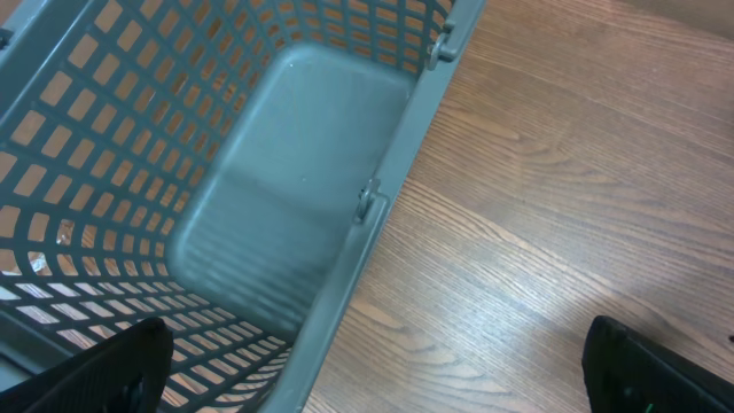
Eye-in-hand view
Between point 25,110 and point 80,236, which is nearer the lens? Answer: point 25,110
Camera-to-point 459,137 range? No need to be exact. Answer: 49 centimetres
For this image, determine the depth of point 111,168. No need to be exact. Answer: 35 centimetres
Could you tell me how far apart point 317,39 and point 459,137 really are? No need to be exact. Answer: 23 centimetres
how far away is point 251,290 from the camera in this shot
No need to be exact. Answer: 45 centimetres
